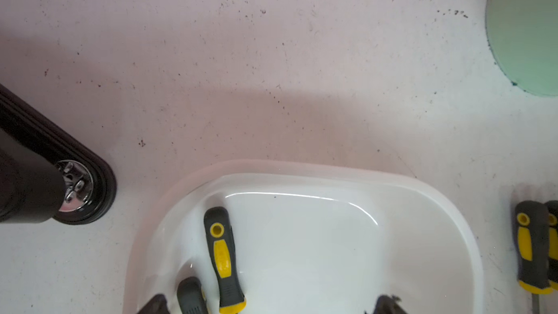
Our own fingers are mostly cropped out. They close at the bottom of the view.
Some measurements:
Input: Find the left/right offset of the black-and-yellow handle at (x=220, y=241) relative to the tips of the gripper.
Output: Left by 2.9 cm.
Input: how far till the fingertips are even with the black-and-yellow handle at (x=220, y=241)
Output: Roughly 6.2 cm.
